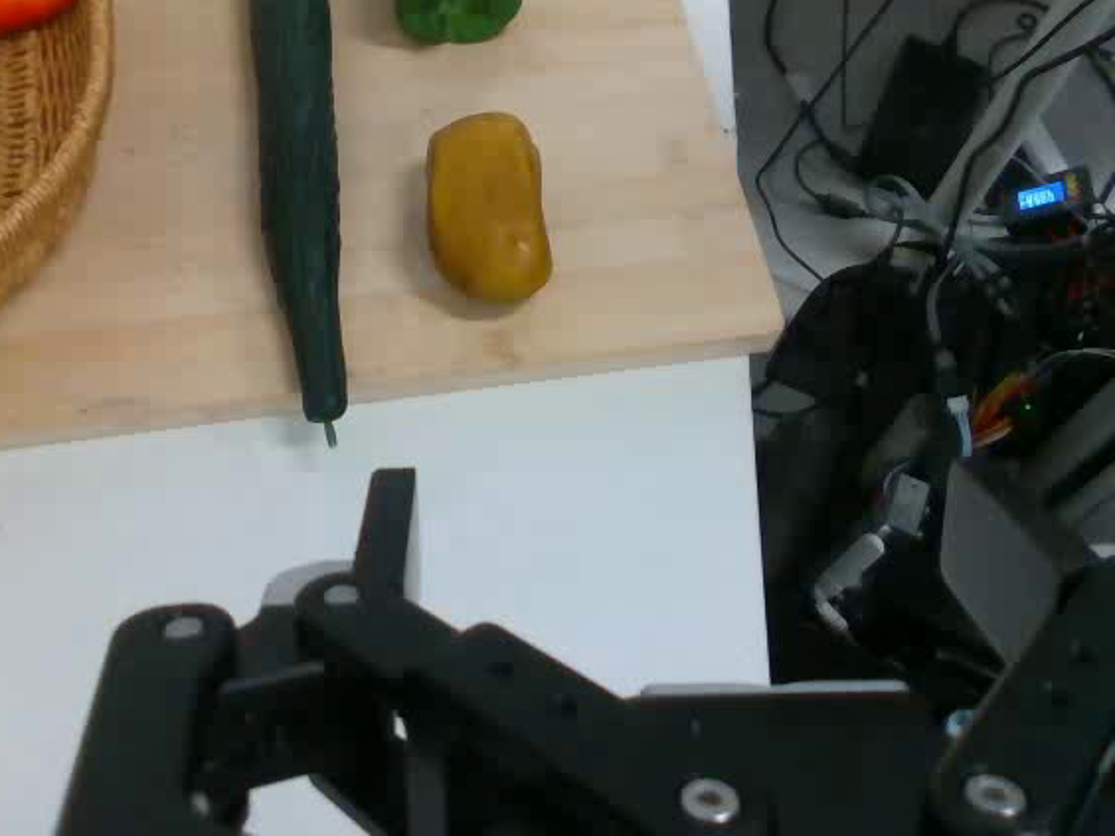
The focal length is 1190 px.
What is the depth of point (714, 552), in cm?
51.1
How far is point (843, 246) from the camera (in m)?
1.302
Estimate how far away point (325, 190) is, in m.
0.541
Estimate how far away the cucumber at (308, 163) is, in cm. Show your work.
Actual size ≈ 3.6 cm
Opposite edges: (259, 167), (336, 162)
Apparent size = √((336 − 259)² + (167 − 162)²) = 77 px
Distance = focal length × actual size / apparent size = 1190 × 3.6 / 77 = 55.6 cm
